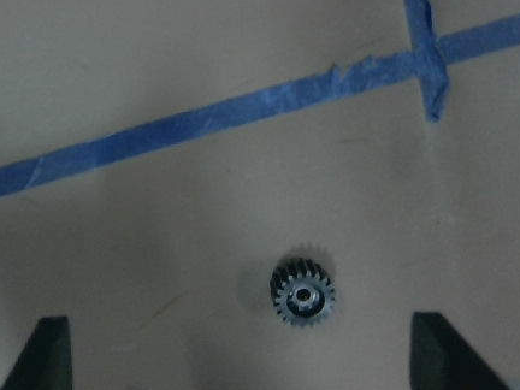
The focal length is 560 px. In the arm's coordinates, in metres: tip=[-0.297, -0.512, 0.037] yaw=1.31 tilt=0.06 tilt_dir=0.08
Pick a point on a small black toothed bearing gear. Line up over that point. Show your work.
Small black toothed bearing gear: at (301, 285)
Where the gripper would land: (226, 265)
Offset right in the picture: about 0.026 m
Offset up in the picture: about -0.005 m
Picture right, in the arm's axes = (cos(yaw), sin(yaw)) = (cos(1.31), sin(1.31)) = (0.258, 0.966)
Picture up, in the arm's axes = (-sin(yaw), cos(yaw)) = (-0.966, 0.258)
Move = offset right * picture right + offset up * picture up = 0.026 * (0.258, 0.966) + (-0.005) * (-0.966, 0.258) = (0.012, 0.024) m
Goal = tip + move = (-0.297, -0.512) + (0.012, 0.024) = (-0.285, -0.488) m
Length of the move = sqrt(0.012^2 + 0.024^2) = 0.027 m
Already lined up (within 0.02 m)? 0.027 >= 0.02, so no
